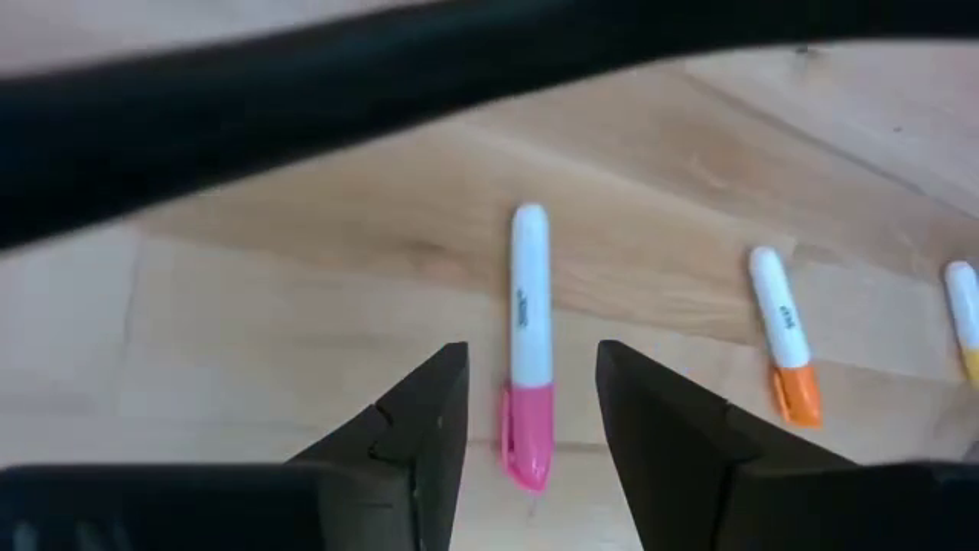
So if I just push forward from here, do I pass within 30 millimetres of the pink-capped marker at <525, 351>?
Yes.
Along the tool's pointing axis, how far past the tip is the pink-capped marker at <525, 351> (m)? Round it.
About 0.03 metres.
